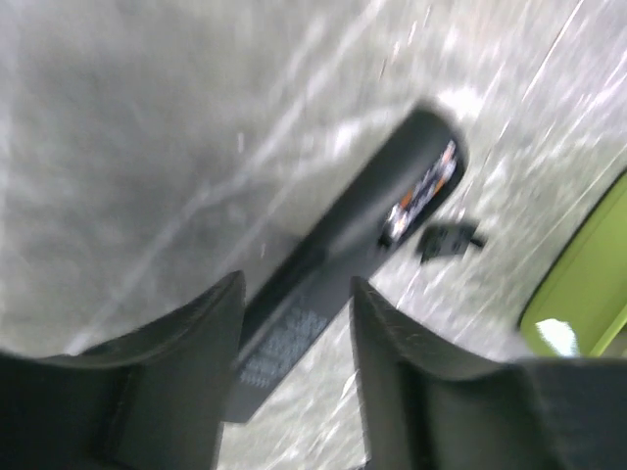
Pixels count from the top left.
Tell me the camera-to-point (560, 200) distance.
33.0 cm

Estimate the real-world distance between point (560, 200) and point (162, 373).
36.1 cm

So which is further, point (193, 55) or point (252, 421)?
point (252, 421)

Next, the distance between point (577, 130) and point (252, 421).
30.6 cm

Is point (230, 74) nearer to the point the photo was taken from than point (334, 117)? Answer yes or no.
yes

